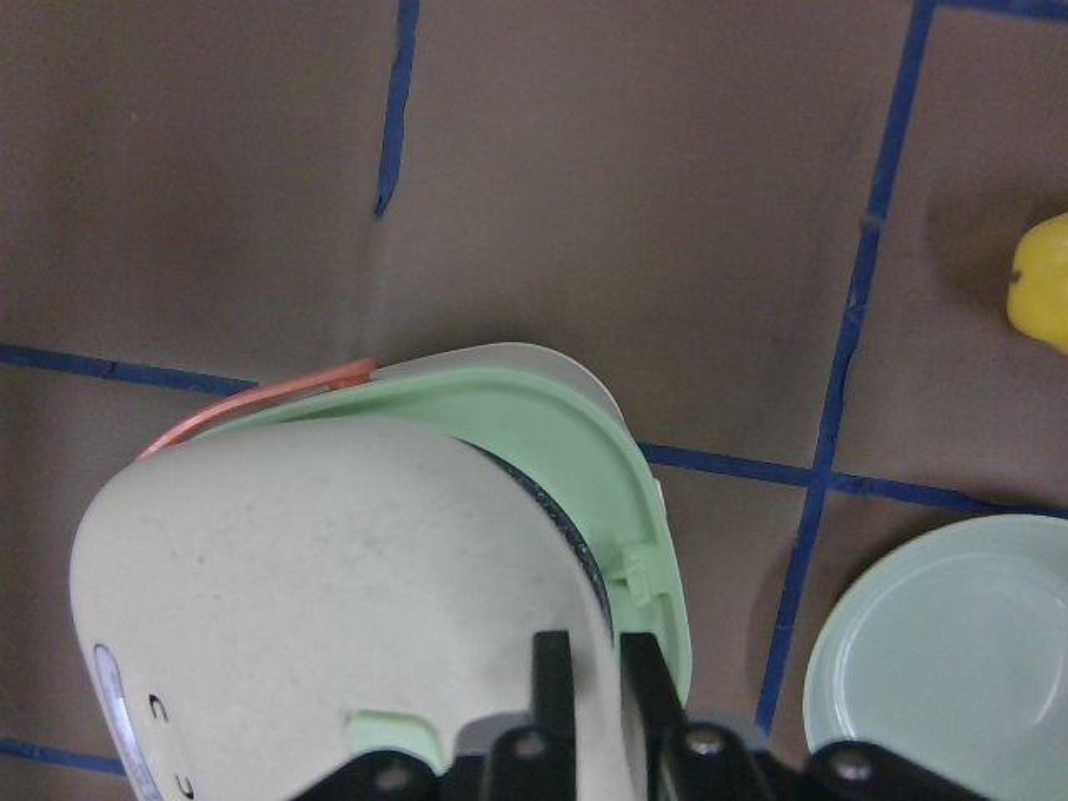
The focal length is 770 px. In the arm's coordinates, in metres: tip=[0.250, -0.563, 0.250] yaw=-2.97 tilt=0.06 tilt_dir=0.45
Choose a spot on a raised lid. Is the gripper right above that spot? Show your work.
Raised lid: pixel (332, 569)
Going straight down, the gripper lands at: (595, 648)
Error right in the image ~ -0.066 m
Error up in the image ~ 0.013 m
Image right, in the arm's axes = (cos(yaw), sin(yaw)) = (cos(-2.97), sin(-2.97)) = (-0.985, -0.171)
Image up, in the arm's axes = (-sin(yaw), cos(yaw)) = (0.171, -0.985)
Move = error right * image right + error up * image up = -0.066 * (-0.985, -0.171) + 0.013 * (0.171, -0.985) = (0.067, -0.002) m
Goal = tip + move = (0.250, -0.563) + (0.067, -0.002) = (0.317, -0.565) m
Length of the move = sqrt(0.067**2 + (-0.002)**2) = 0.067 m
Lined up (within 0.02 m)? 0.067 >= 0.02, so no
